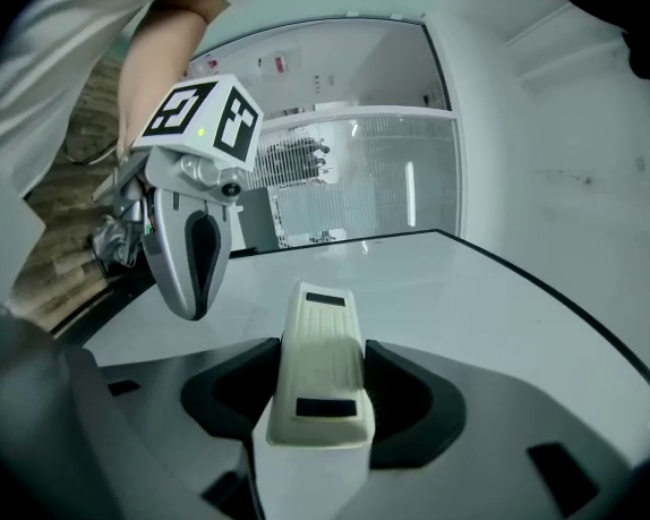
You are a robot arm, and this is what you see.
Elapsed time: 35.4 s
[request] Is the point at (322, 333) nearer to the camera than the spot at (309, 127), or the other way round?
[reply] The point at (322, 333)
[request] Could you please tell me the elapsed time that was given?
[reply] The elapsed time given is 35.4 s.
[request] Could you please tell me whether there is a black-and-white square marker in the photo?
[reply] Yes, there is.
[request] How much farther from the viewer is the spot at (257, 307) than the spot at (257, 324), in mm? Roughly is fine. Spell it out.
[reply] Thirty-five millimetres
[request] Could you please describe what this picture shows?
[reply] A wrist-style camera looks down at gripper jaws around a cream-coloured ridged object above a glossy white table, with a person's arm and a second gripper bearing black-and-white markers nearby.
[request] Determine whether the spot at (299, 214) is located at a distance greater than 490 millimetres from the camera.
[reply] Yes
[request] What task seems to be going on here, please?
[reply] Gripping a cream-coloured object
